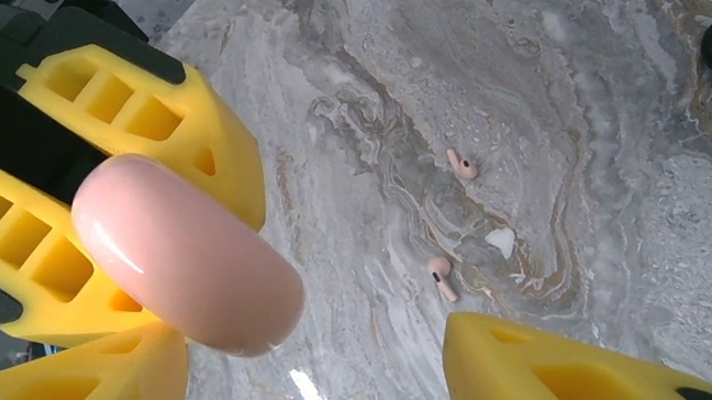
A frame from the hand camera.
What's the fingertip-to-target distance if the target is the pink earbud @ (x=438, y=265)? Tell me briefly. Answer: Estimated at 27.7cm.
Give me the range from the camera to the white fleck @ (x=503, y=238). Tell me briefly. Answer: Approximately 34.6cm.
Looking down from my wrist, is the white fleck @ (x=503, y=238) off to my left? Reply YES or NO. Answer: NO.
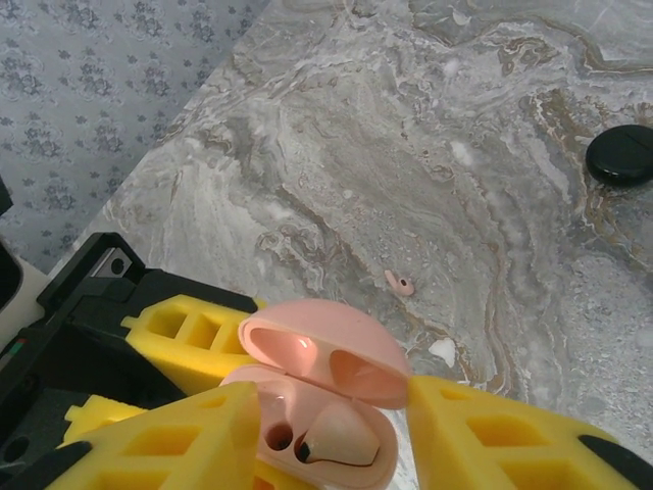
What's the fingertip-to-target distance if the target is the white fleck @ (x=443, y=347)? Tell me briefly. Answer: Estimated at 22.9cm.
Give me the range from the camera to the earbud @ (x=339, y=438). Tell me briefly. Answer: Approximately 9.6cm.
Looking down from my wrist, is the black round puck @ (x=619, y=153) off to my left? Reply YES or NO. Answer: NO.
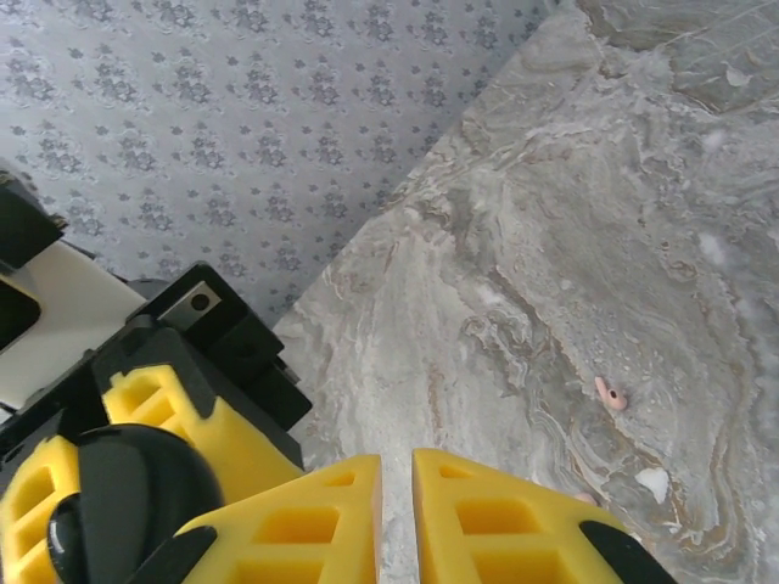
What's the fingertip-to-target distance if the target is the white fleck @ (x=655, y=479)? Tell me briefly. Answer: Estimated at 28.5cm.
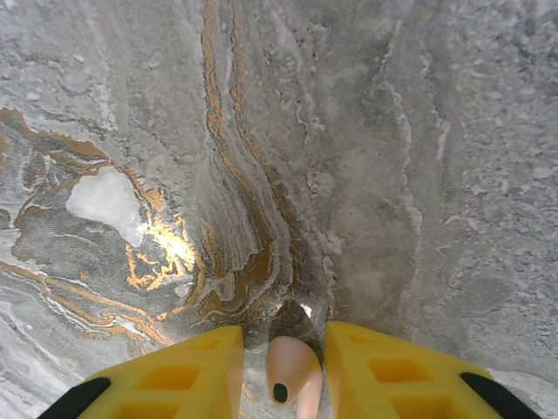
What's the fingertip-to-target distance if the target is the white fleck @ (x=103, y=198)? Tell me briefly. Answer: Estimated at 6.0cm.
